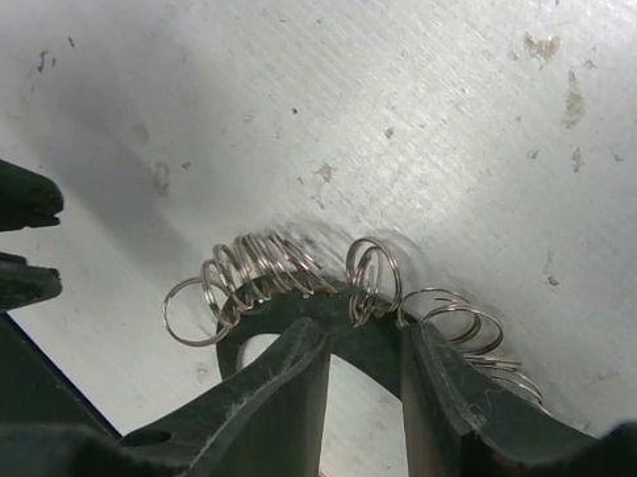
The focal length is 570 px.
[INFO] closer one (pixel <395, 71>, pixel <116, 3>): pixel <395, 71>
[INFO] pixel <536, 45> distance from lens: 13.7 cm
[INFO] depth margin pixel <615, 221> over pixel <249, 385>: 4.2 cm
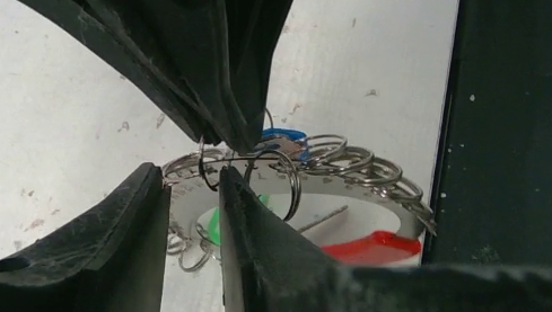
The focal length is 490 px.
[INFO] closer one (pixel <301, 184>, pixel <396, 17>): pixel <301, 184>
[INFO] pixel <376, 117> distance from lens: 27.8 cm
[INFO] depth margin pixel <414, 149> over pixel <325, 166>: 11.2 cm
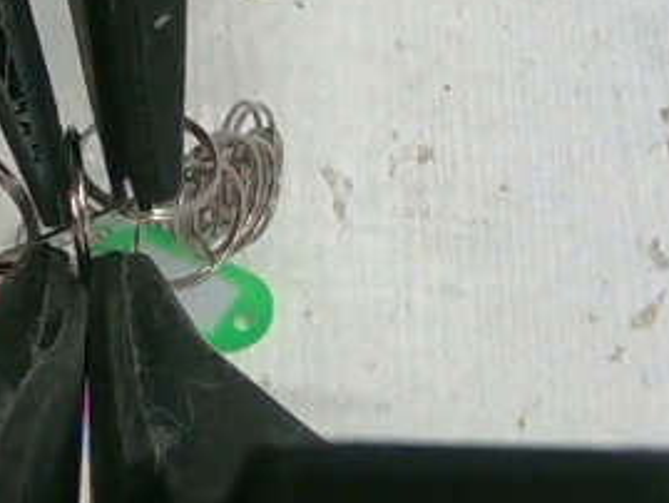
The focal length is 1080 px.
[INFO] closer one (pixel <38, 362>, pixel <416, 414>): pixel <38, 362>
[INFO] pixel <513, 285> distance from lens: 29.7 cm
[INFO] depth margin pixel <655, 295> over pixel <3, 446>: 22.9 cm
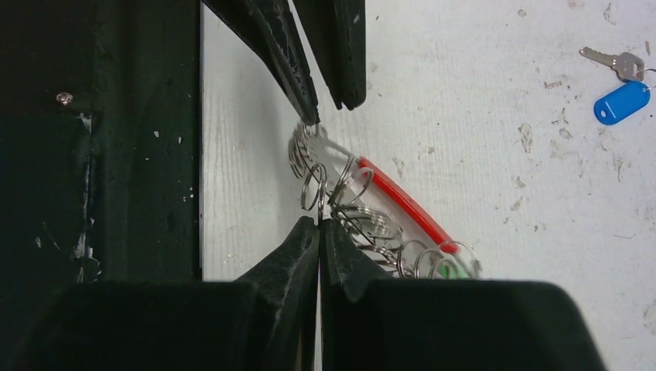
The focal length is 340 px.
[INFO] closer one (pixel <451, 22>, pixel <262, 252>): pixel <262, 252>
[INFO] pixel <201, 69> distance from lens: 22.0 cm
